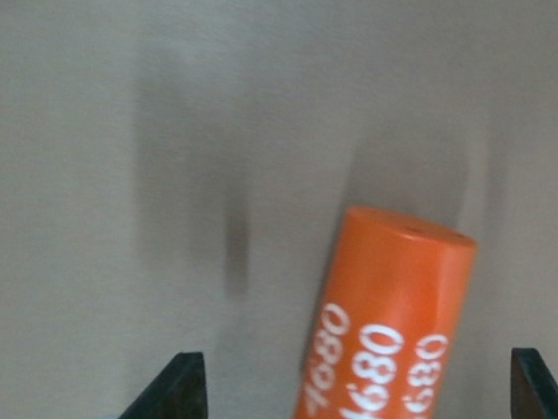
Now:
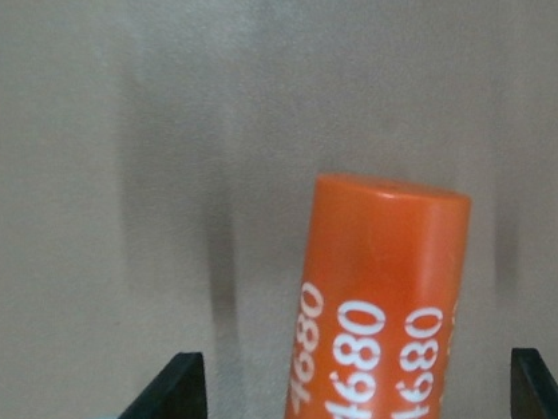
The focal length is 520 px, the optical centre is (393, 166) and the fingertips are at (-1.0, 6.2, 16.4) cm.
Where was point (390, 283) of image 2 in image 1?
[407, 312]
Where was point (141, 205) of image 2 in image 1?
[156, 203]
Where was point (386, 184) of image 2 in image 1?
[407, 225]
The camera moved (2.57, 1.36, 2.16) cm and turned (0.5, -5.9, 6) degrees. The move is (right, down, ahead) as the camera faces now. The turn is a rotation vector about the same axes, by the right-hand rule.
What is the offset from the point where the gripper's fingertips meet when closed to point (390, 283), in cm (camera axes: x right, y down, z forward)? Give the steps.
Match in image 1: (407, 312)
Lens distortion: small
With the camera's turn undone = (407, 312) rotated by (-0.5, 5.9, -6) degrees = (477, 313)
Shift in x = 477 - 390 = 87 px
Pixels from centre = 477 - 393 = 84 px
Depth = (focal length · move right - pixels from centre · move ahead) / shift = (520 · 2.57 - 84 · 2.16) / 87 = (1336.4 - 181.44) / 87 = 1154.96 / 87 = 13.3 cm
Right of the camera = (x - centre x) · depth / focal length = (390 - 393) · 13.3 / 520 = -0.1 cm
Down from the camera = (y - centre y) · depth / focal length = (283 - 166) · 13.3 / 520 = 3.0 cm
From the fingertips = (right, down, depth) - fingertips = (-0.1, 3.0, 13.3) - (-1.0, 6.2, 16.4) = (0.9, -3.2, -3.1) cm
Would the fingertips close on that exact spot? no
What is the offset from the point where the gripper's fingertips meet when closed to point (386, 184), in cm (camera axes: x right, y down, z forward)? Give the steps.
Match in image 1: (407, 225)
Lens distortion: small
With the camera's turn undone = (407, 225) rotated by (-0.5, 5.9, -6) degrees = (467, 226)
Shift in x = 467 - 386 = 81 px
Pixels from centre = 467 - 393 = 74 px
Depth = (focal length · move right - pixels from centre · move ahead) / shift = (520 · 2.57 - 74 · 2.16) / 81 = (1336.4 - 159.84) / 81 = 1176.56 / 81 = 14.5 cm
Right of the camera = (x - centre x) · depth / focal length = (386 - 393) · 14.5 / 520 = -0.2 cm
Down from the camera = (y - centre y) · depth / focal length = (184 - 166) · 14.5 / 520 = 0.5 cm
From the fingertips = (right, down, depth) - fingertips = (-0.2, 0.5, 14.5) - (-1.0, 6.2, 16.4) = (0.8, -5.7, -1.9) cm
Would the fingertips close on that exact spot? no
